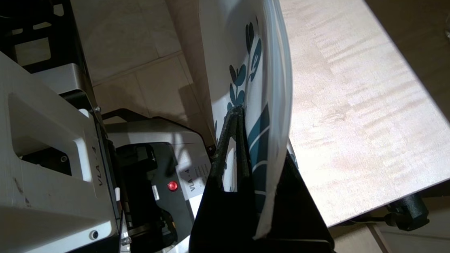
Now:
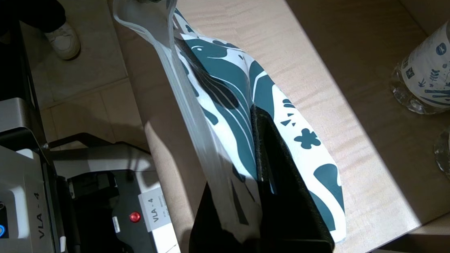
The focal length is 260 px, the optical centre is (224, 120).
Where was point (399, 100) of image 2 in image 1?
out of view
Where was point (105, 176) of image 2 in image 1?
[144, 149]
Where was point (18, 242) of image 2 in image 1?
[84, 183]
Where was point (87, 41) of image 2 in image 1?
[121, 25]
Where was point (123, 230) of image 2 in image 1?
[162, 198]
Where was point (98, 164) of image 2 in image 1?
[138, 136]
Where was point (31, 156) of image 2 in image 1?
[87, 115]
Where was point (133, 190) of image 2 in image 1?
[170, 162]
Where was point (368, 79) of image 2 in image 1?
[419, 26]
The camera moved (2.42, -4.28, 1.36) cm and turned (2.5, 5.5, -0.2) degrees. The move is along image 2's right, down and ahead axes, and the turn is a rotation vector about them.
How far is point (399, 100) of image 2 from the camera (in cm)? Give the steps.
Match in image 1: out of view, so can't triangulate
Depth ≈ 27.5 cm
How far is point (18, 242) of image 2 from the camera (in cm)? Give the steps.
Match in image 1: (84, 183)
Lens distortion: small
Corrected for the turn = (84, 183) rotated by (-2.5, -5.5, 0.2) degrees = (48, 199)
Parallax in y = 199 - 242 = -43 px
Pixels from centre = 199 - 120 = 79 px
Depth = (focal length × move down - pixels from centre × move ahead) / parallax = (260 × (-4.28) - 79 × 1.36) / (-43) = (-1112.8 - 107.44) / (-43) = -1220.24 / (-43) = 28.4 cm
